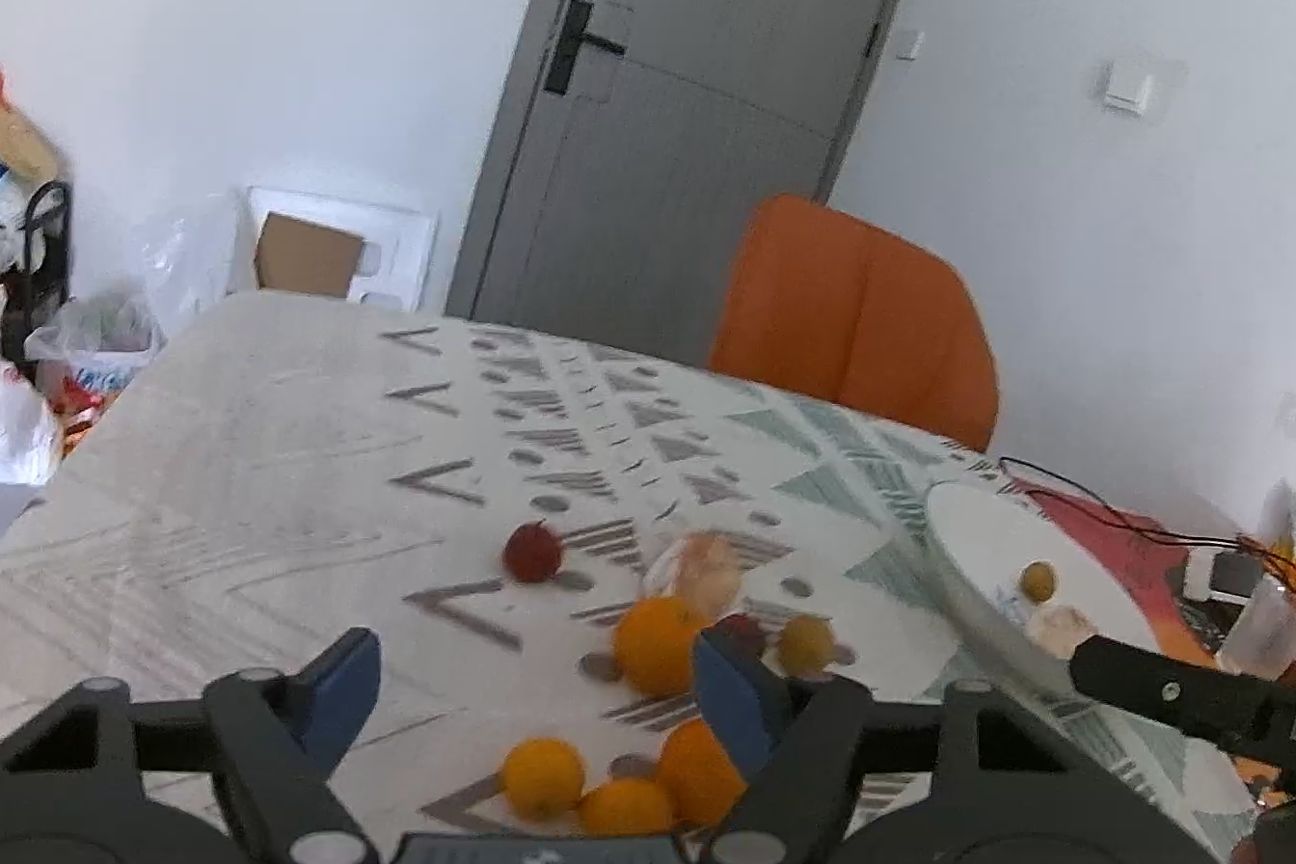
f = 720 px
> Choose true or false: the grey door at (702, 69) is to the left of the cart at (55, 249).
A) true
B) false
B)
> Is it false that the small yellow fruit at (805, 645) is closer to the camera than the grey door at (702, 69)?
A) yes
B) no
B)
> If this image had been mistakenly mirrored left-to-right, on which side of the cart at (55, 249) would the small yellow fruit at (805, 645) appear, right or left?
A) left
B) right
A)
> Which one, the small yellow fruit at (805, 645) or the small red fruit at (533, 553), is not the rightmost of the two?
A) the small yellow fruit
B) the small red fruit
B)
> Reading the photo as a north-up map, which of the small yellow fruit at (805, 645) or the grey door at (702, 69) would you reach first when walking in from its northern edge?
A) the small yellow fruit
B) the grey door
B)
